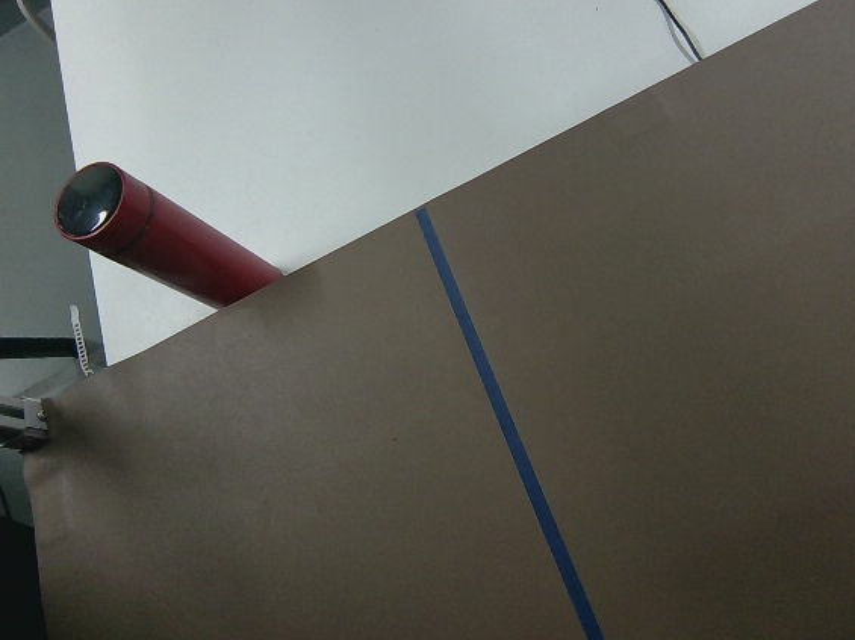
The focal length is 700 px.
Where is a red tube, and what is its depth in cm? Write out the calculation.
Position in the image: (109, 212)
Endpoints: (150, 276), (183, 209)
Span in pixels = sqrt((183 - 150)^2 + (276 - 209)^2) = 75 px
Physical span: about 5.9 cm
Distance = focal length * physical span / span in pixels = 700 * 5.9 / 75 = 55.1 cm
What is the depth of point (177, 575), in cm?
53.0
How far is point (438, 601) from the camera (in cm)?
47.2
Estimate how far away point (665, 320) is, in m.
0.494
